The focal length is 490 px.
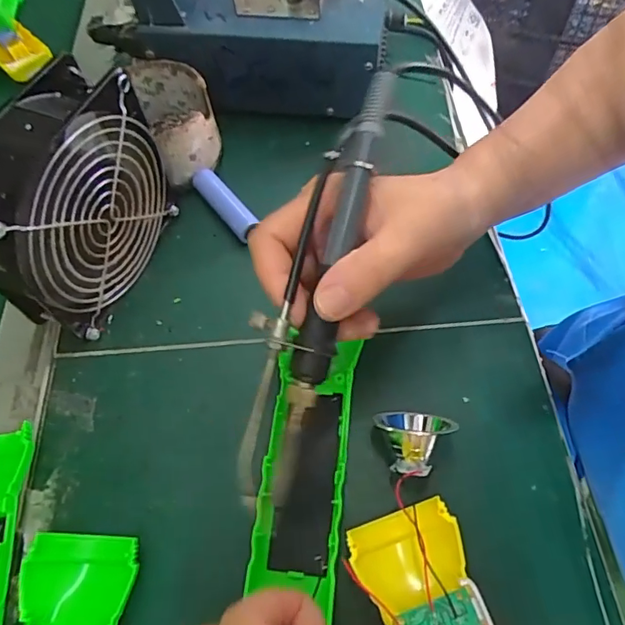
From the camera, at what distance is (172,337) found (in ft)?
1.026

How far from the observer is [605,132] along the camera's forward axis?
0.920 ft

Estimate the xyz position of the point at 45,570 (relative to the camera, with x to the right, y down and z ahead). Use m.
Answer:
(-0.126, 0.122, 0.233)

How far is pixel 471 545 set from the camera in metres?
0.261

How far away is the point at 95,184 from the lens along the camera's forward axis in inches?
10.46

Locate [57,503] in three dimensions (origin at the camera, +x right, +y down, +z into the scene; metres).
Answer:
(-0.138, 0.103, 0.267)

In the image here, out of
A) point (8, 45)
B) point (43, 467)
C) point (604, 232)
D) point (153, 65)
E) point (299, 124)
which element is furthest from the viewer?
point (604, 232)

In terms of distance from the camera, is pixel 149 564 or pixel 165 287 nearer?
pixel 149 564

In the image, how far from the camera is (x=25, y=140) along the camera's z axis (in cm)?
23.2

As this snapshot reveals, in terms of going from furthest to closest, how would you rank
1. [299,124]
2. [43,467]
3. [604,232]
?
[604,232]
[299,124]
[43,467]

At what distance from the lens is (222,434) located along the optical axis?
0.279 m

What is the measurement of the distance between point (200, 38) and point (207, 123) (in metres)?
0.062

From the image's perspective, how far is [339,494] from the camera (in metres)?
0.244

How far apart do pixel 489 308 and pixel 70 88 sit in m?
0.277

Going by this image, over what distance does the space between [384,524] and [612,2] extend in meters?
1.332

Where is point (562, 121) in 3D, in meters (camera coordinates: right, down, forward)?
(0.137, -0.105, 0.270)

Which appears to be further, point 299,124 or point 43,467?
point 299,124

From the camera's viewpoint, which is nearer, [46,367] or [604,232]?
[46,367]

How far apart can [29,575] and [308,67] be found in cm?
35.2

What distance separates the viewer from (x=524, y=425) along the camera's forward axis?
279mm

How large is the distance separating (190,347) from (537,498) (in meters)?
0.217

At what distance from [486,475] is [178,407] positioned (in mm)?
179

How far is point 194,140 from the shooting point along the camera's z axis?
1.124ft
